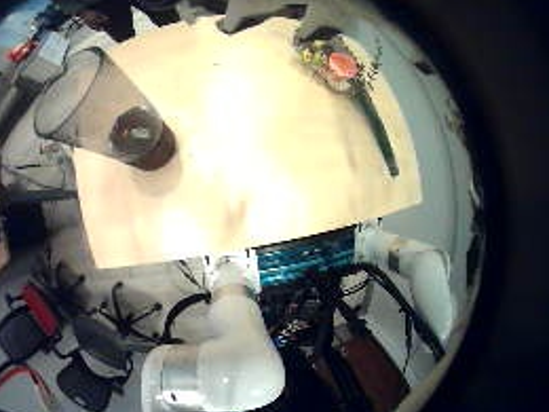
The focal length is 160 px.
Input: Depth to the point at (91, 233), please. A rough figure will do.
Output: Roughly 8 in.
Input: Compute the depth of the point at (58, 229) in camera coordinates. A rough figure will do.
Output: About 18 in from the camera.
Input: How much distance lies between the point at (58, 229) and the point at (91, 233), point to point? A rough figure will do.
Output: approx 54 in
